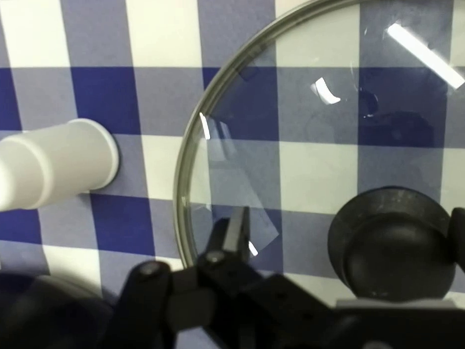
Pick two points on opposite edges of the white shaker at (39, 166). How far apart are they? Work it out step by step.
Real size ≈ 4.0 cm
Endpoints: (29, 131), (50, 203)
Size in pixels = sqrt((50 - 29)^2 + (203 - 131)^2) = 75 px
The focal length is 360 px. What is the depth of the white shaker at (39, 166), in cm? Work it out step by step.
Distance from the camera = focal length * real size / size in pixels = 360 * 4.0 / 75 = 19.2 cm
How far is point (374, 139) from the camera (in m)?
0.196
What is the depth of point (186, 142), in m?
0.215
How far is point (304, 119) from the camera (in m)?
0.201
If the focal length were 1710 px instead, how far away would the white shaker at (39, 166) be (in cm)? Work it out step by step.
Distance from the camera = focal length * real size / size in pixels = 1710 * 4.0 / 75 = 91.2 cm
